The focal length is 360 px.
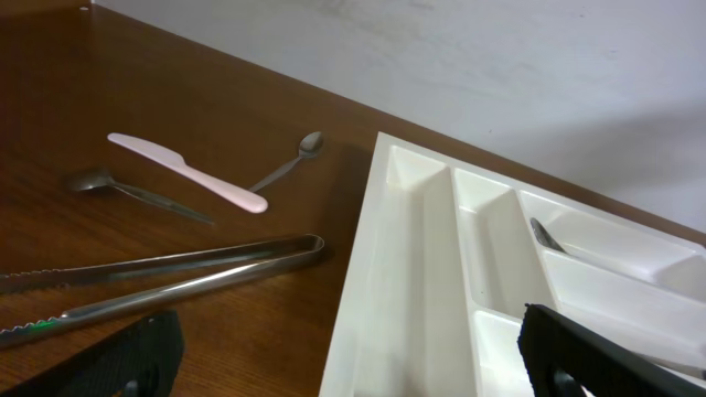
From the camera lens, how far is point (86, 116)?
37.3cm

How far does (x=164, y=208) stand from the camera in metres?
0.309

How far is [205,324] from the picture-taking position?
24.1cm

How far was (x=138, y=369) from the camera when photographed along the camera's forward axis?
0.253 ft

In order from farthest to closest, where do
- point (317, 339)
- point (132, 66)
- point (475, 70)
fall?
point (475, 70)
point (132, 66)
point (317, 339)

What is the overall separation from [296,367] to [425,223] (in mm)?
216

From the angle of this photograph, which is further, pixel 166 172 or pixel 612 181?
pixel 612 181

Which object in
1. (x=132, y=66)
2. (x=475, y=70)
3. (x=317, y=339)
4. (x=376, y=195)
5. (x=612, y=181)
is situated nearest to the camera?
(x=317, y=339)

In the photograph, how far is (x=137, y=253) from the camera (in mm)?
268

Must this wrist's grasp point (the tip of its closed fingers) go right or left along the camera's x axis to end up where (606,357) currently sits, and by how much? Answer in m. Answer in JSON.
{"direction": "right", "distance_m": 0.047}

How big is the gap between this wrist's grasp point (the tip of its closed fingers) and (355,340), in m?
0.122

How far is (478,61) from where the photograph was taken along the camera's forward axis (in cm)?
53.0

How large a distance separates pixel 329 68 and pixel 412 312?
42.9 centimetres

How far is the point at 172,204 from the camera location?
0.314 metres

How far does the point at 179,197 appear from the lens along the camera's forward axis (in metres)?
0.324

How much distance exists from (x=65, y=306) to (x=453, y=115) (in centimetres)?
54.0

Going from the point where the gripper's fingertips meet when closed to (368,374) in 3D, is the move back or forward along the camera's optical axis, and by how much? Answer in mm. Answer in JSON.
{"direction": "forward", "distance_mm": 150}

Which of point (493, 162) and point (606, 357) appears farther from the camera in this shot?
point (493, 162)

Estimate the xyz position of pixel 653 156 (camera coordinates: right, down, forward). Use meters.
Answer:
(0.468, -0.068, 0.554)

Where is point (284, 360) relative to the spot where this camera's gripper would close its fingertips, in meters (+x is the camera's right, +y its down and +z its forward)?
(-0.046, 0.073, 0.142)

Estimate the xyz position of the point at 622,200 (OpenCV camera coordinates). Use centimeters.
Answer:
(45.9, 0.2, 60.7)

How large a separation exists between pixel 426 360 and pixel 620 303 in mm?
237

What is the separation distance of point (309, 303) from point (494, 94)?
44.5 cm

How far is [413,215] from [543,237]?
160 millimetres

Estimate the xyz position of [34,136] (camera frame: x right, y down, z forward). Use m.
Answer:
(-0.298, -0.059, 0.330)

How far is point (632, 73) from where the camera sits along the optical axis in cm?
49.7

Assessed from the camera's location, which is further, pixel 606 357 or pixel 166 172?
pixel 166 172
